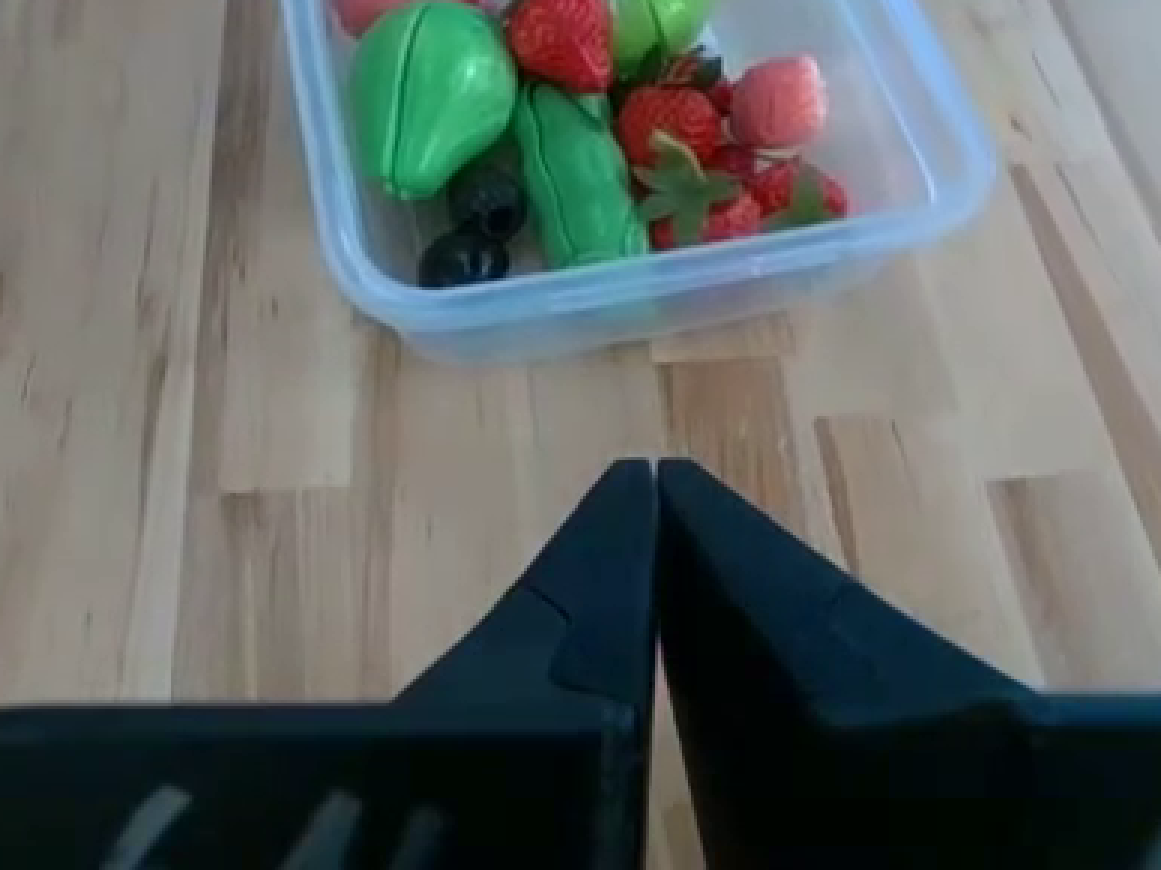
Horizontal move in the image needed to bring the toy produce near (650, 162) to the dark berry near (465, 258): left.
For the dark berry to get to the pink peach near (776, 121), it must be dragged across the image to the right.
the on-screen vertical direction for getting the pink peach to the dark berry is down
